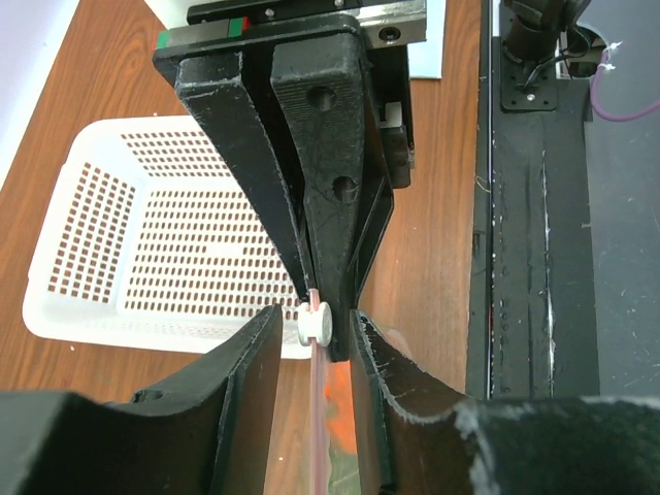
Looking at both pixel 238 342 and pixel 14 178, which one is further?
pixel 14 178

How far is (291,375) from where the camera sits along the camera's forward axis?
0.472 m

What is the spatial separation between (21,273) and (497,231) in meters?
0.650

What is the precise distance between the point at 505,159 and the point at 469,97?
107mm

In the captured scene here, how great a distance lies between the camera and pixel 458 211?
19.94 inches

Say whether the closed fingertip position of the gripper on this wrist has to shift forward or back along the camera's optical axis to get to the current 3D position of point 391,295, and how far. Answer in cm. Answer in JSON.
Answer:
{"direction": "forward", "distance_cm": 33.7}

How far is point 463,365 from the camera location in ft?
1.481

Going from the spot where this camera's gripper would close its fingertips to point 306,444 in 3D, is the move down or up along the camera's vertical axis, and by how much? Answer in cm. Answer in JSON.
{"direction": "down", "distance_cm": 19.3}

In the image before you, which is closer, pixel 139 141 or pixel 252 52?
pixel 252 52

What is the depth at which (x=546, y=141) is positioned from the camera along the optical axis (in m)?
0.514

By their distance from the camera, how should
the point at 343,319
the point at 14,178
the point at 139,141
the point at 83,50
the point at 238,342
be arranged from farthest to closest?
the point at 83,50 > the point at 14,178 > the point at 139,141 > the point at 343,319 > the point at 238,342

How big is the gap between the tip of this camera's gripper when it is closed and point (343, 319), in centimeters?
1.5

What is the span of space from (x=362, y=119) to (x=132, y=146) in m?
0.489

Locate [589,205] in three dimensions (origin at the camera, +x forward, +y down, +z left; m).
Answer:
(0.481, -0.054, -0.306)

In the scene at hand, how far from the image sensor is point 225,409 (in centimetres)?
7.1

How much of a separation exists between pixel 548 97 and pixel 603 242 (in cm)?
20.8

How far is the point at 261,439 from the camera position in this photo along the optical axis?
0.347 feet

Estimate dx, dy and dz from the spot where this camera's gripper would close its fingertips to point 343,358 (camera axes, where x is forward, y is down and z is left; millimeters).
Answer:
(20, 21, -11)

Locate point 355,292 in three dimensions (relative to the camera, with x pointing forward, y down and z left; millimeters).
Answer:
(175, 18, -8)

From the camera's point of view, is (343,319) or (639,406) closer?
(639,406)

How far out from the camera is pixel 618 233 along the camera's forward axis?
467mm

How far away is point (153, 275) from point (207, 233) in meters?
0.090

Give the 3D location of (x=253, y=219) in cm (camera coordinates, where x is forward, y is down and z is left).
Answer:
(53.6, -4.2, 11.1)

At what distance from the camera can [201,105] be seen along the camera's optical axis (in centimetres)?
11.3

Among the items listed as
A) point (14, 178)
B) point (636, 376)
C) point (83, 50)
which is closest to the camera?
point (636, 376)

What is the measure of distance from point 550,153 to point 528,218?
9.5 cm

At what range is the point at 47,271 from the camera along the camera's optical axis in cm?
44.6
